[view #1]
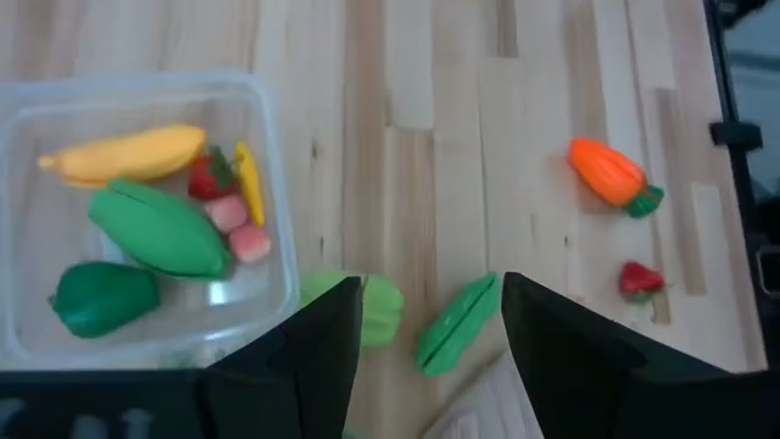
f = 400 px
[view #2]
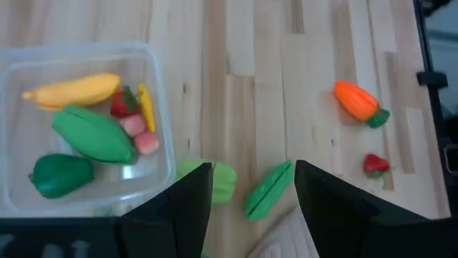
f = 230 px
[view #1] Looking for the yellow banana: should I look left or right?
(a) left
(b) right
a
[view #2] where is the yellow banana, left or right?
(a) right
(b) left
b
